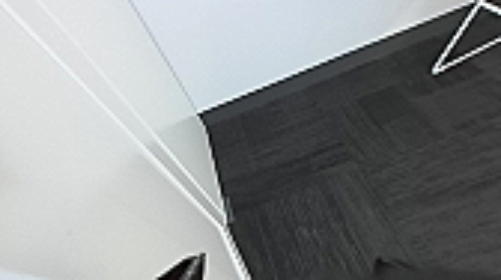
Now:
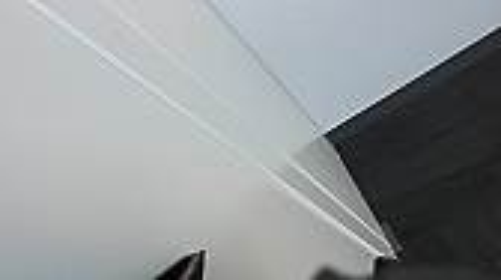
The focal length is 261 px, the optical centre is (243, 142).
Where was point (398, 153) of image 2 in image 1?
[253, 140]
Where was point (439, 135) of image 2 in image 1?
[286, 131]
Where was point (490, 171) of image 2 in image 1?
[310, 162]
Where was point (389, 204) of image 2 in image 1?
[235, 181]
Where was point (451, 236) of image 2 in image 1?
[272, 210]
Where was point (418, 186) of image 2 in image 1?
[261, 169]
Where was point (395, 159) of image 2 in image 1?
[249, 145]
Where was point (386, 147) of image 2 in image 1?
[246, 134]
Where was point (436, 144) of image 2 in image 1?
[282, 137]
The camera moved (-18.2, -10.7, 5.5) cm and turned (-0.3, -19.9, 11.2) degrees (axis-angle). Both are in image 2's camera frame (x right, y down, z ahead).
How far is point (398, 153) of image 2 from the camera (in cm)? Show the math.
Match in image 1: (253, 140)
Lens distortion: small
Corrected for the turn = (253, 140) rotated by (0.3, 19.9, -11.2) degrees = (348, 127)
Disparity in x = 348 - 398 = -50 px
Pixels from centre = 348 - 243 = 105 px
Depth = (focal length × move right - pixels from centre × move ahead) / disparity = (261 × (-18.2) - 105 × 5.5) / (-50) = (-4750.2 - 577.5) / (-50) = -5327.7 / (-50) = 106.6 cm
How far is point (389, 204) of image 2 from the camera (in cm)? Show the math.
Match in image 1: (235, 181)
Lens distortion: small
Corrected for the turn = (235, 181) rotated by (0.3, 19.9, -11.2) degrees = (336, 173)
Disparity in x = 336 - 389 = -53 px
Pixels from centre = 336 - 243 = 93 px
Depth = (focal length × move right - pixels from centre × move ahead) / disparity = (261 × (-18.2) - 93 × 5.5) / (-53) = (-4750.2 - 511.5) / (-53) = -5261.7 / (-53) = 99.3 cm
